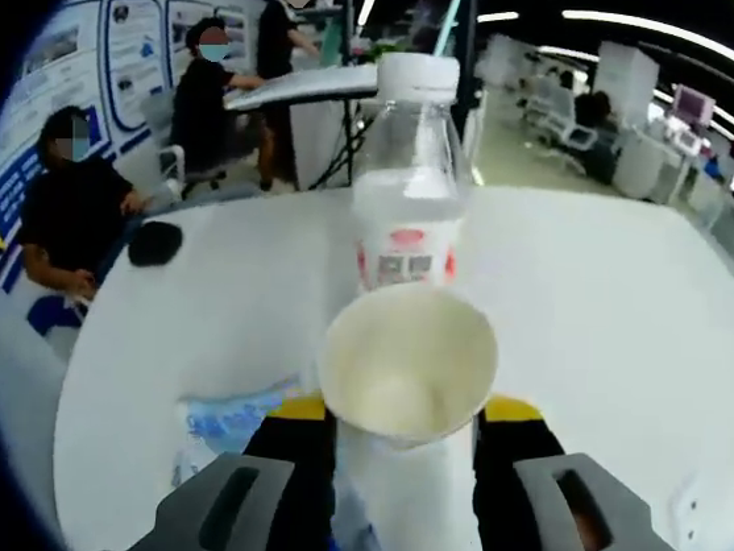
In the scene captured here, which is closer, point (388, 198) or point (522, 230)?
point (388, 198)

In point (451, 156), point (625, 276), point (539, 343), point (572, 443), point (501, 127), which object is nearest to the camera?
point (451, 156)

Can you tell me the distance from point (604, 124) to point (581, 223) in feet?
9.597

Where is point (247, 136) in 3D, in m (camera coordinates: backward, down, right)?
(-1.367, -0.790, -0.716)

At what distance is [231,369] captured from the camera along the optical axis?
183mm

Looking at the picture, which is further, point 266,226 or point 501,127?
point 501,127

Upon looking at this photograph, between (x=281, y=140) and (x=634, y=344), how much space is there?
1883 mm

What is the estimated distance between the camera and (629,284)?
0.722ft

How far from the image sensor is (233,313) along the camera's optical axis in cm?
22.1

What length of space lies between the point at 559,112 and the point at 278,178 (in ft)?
8.927

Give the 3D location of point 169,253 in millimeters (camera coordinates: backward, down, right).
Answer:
(-271, -25, -237)

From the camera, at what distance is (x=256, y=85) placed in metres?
1.181

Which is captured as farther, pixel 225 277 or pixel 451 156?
pixel 225 277

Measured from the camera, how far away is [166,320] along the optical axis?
214 millimetres

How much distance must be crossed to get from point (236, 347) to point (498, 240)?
275mm

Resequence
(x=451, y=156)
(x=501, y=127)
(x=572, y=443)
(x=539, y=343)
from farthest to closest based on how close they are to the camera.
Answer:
(x=501, y=127) > (x=539, y=343) > (x=572, y=443) > (x=451, y=156)

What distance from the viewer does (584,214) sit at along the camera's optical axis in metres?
0.323

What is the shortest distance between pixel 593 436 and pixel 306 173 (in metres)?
1.784

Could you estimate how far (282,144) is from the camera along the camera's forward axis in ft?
5.288

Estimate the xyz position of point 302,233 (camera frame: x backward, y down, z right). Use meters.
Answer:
(-0.294, -0.044, -0.070)

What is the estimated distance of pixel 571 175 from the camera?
2225 mm

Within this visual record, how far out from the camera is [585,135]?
1852mm

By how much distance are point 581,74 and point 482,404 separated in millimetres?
5687
